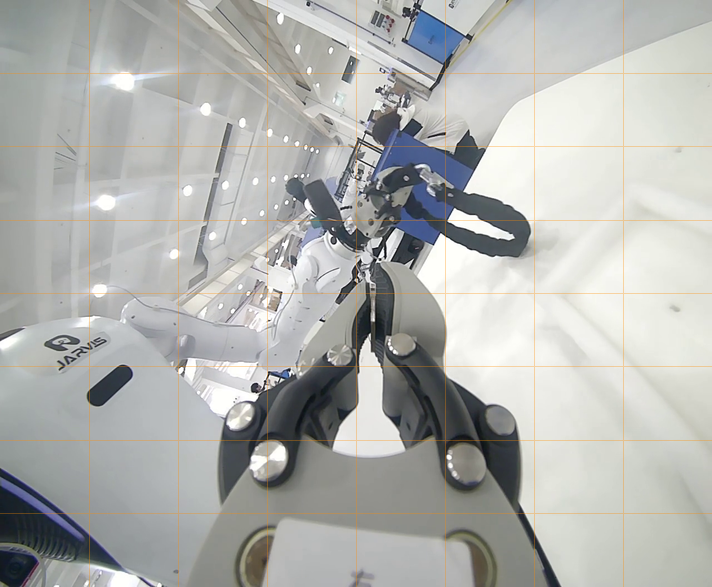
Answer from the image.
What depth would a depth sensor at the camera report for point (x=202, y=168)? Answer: 207.0 inches
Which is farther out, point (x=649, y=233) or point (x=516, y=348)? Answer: Point (x=516, y=348)
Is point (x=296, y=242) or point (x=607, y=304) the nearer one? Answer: Point (x=607, y=304)
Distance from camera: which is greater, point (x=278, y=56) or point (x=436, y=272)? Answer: Point (x=278, y=56)
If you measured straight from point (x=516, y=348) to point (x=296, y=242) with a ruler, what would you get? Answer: 255.5 inches
